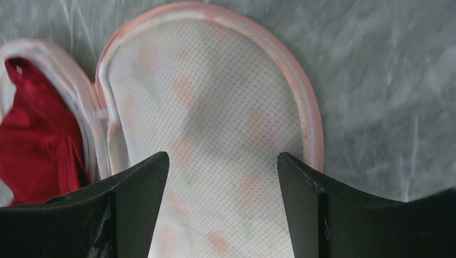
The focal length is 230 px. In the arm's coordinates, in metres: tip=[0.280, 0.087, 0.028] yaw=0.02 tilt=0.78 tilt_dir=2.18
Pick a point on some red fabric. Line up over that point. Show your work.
Red fabric: at (43, 172)
Going straight down, the gripper lands at: (232, 151)
Error right in the image ≈ -0.205 m
Error up in the image ≈ -0.048 m
Image right, in the arm's axes = (cos(yaw), sin(yaw)) = (cos(0.02), sin(0.02)) = (1.000, 0.020)
Image up, in the arm's axes = (-sin(yaw), cos(yaw)) = (-0.020, 1.000)
Move = error right · image right + error up · image up = -0.205 · (1.000, 0.020) + (-0.048) · (-0.020, 1.000) = (-0.204, -0.052) m
Goal = tip + move = (0.280, 0.087) + (-0.204, -0.052) = (0.076, 0.035) m
Length of the move = √((-0.204)² + (-0.052)²) = 0.211 m
Lined up to begin with (within 0.02 m)? 0.211 ≥ 0.02, so no
